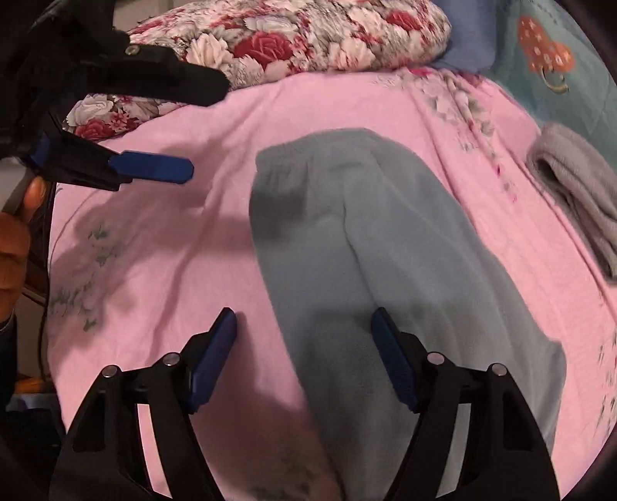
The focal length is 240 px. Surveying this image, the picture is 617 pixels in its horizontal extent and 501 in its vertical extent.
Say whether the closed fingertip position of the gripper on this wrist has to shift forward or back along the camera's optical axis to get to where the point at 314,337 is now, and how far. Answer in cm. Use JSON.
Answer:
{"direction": "back", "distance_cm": 1.9}

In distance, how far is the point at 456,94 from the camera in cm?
25.9

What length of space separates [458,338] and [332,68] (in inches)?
15.24

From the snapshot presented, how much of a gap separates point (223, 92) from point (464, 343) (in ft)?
0.521

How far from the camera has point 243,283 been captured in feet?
0.419

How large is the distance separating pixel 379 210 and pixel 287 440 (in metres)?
0.133

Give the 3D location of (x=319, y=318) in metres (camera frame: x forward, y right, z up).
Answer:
(0.114, 0.007, -0.033)

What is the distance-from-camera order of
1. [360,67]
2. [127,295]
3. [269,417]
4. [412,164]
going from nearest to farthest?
[269,417] → [127,295] → [412,164] → [360,67]

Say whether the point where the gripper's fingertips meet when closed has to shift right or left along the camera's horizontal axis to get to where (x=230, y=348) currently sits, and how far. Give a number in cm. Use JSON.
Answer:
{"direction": "left", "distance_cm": 3.7}

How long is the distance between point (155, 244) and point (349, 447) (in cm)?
16.0

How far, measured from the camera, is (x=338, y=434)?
0.085 m

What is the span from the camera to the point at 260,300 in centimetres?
12.3

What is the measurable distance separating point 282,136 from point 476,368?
0.239 meters

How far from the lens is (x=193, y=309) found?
11.5 centimetres

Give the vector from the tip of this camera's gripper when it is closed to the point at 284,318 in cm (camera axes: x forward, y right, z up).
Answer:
(-1.3, -1.2, 0.3)

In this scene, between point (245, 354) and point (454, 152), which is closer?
point (245, 354)

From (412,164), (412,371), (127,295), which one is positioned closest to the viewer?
(412,371)

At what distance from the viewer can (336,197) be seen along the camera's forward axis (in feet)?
0.457

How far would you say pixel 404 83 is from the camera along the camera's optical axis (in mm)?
283

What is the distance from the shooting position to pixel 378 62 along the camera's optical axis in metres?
0.304

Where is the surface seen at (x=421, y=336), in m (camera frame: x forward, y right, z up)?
(0.107, 0.060, -0.044)

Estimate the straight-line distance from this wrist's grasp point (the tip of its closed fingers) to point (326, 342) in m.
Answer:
0.024

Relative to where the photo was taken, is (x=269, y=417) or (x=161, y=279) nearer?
(x=269, y=417)

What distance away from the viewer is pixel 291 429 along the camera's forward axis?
0.288 ft

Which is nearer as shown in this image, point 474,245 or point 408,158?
point 474,245

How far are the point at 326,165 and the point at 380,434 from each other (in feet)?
0.513

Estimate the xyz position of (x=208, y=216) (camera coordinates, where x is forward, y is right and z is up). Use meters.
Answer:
(0.149, -0.065, 0.024)
